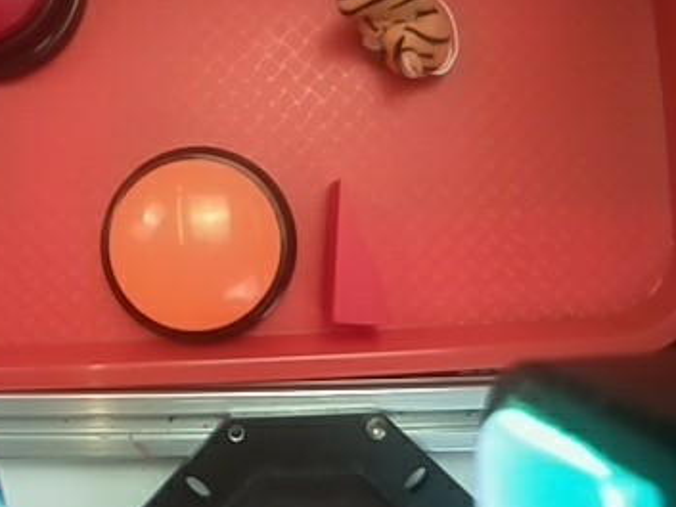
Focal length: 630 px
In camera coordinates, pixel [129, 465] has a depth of 11.2 inches.
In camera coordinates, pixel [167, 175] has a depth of 10.5 inches.
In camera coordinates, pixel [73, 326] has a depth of 11.0 inches.
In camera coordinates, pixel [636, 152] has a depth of 12.9 inches.
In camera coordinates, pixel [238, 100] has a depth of 11.6 inches.
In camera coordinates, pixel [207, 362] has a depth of 11.1 inches.
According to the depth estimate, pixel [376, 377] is 11.8 inches from the camera.
